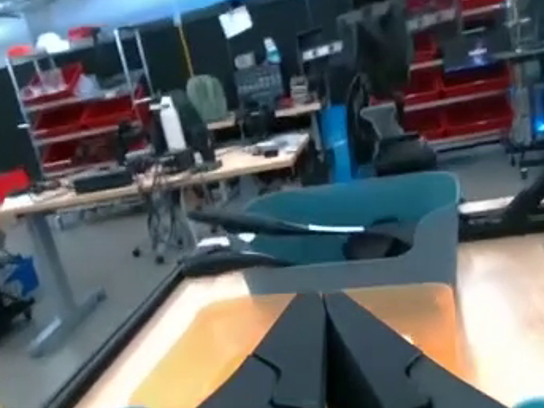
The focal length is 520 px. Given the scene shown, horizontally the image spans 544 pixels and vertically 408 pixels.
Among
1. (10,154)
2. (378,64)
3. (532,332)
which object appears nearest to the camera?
(532,332)

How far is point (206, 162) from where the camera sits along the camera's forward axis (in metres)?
2.396

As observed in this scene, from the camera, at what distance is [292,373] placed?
6.8 centimetres

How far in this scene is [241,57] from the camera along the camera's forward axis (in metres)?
4.484

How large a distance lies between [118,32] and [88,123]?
0.845m

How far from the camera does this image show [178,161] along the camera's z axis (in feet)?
7.847

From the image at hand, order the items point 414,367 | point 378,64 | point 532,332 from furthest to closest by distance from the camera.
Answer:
point 378,64 → point 532,332 → point 414,367

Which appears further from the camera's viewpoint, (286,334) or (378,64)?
(378,64)

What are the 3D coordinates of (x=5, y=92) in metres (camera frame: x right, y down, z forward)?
(-2.373, -0.985, 4.619)

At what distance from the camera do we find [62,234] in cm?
501.7

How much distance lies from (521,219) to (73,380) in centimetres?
62.3

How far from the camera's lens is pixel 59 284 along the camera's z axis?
2947 mm

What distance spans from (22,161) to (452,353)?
16.022 ft

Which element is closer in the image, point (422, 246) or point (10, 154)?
point (422, 246)

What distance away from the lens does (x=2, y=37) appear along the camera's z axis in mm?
4887

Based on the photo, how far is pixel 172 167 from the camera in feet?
7.794

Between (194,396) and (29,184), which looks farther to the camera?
(29,184)

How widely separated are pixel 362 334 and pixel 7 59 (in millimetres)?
5440

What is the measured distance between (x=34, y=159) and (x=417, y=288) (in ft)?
15.329

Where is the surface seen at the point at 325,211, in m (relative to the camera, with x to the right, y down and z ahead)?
(0.073, 0.011, 0.690)

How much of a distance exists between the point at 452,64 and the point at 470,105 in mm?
333

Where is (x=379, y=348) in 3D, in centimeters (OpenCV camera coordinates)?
(1.6, 2.1, 7.5)

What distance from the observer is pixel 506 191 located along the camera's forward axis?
3.127m
